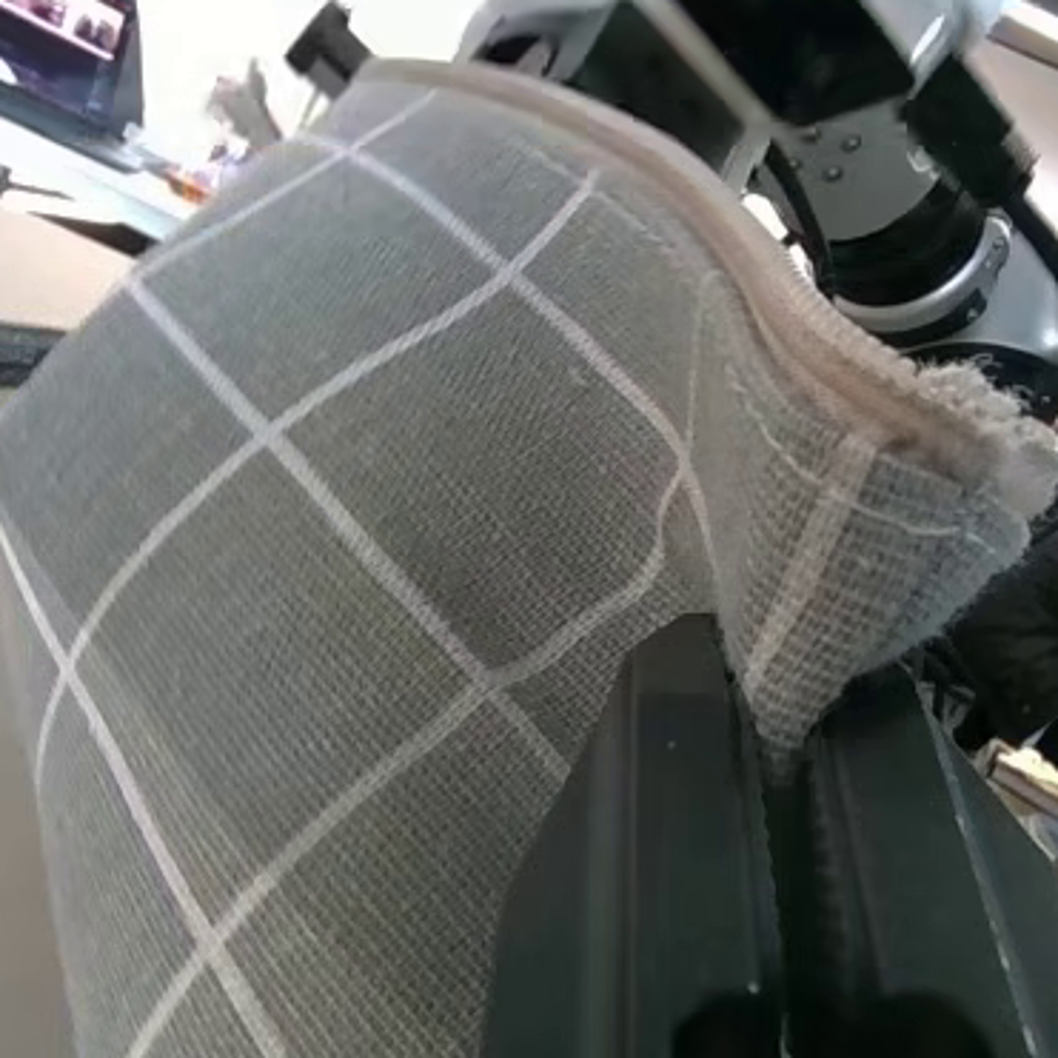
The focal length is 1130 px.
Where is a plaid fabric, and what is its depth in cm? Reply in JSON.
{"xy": [471, 400], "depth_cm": 12.3}
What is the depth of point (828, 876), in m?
0.065
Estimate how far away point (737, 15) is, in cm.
18.8
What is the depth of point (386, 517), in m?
0.119
